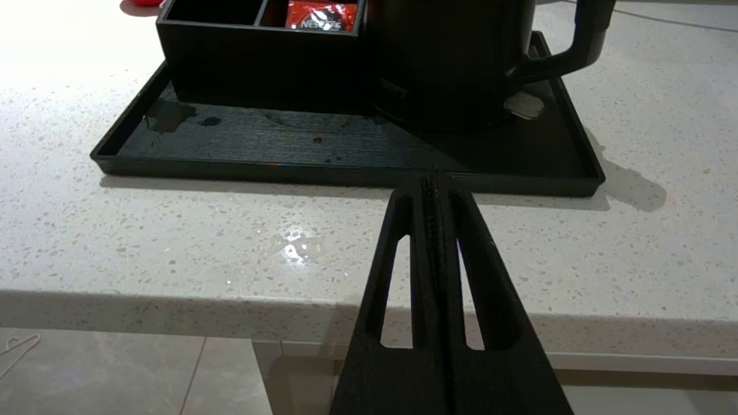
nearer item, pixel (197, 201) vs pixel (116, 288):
pixel (116, 288)
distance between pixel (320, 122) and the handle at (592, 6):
21.2 cm
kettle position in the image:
(450, 21)
